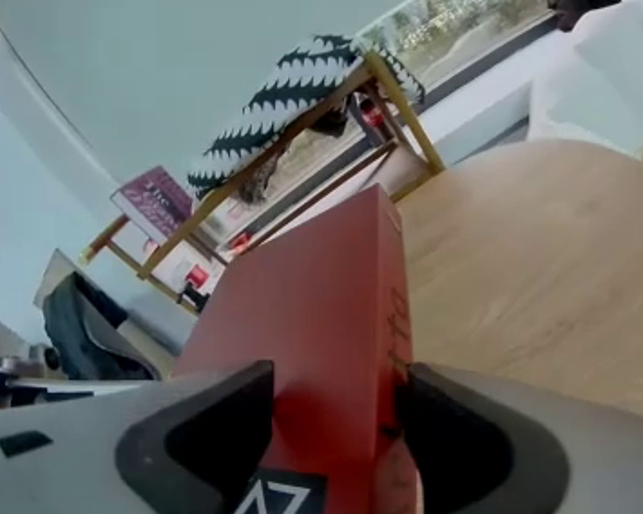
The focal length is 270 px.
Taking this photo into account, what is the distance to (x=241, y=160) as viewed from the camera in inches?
15.79

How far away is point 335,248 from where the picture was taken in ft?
0.44

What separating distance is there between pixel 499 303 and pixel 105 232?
29.79 inches

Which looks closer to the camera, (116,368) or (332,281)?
(332,281)

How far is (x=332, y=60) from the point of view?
1.129 feet

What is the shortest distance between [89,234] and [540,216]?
1.31 meters

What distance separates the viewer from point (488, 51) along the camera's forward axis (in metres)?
0.74

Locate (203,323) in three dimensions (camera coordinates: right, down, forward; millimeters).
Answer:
(-76, 43, 169)

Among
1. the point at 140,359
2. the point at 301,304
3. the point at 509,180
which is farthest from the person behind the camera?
the point at 140,359

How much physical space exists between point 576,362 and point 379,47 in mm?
519

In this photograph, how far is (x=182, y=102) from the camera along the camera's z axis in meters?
0.80

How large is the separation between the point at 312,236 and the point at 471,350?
0.19 m

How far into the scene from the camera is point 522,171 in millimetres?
314

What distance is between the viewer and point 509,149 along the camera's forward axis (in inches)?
14.10

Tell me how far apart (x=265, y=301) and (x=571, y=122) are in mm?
715

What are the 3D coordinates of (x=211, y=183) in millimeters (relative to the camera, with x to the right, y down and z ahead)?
(-194, -125, 449)

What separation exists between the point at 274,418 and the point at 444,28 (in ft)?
4.10

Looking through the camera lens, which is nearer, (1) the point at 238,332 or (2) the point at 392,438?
(2) the point at 392,438

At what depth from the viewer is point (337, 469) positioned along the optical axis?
77mm

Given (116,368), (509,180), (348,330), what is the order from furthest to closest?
(116,368) → (509,180) → (348,330)

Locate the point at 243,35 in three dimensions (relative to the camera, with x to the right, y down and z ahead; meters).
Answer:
(-0.253, -0.676, 0.674)

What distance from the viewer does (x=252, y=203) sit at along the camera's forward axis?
2.594 ft
